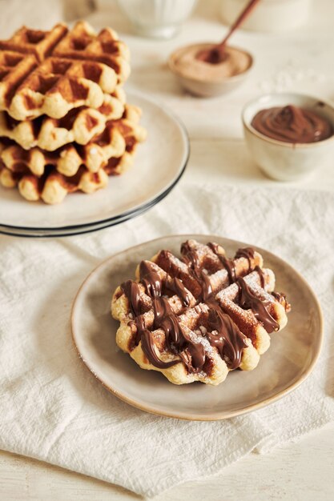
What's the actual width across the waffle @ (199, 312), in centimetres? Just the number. 11.6
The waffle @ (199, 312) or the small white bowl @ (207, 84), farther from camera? small white bowl
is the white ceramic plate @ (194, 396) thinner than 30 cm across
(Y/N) Y
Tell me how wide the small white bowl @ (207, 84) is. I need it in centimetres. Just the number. 8.0
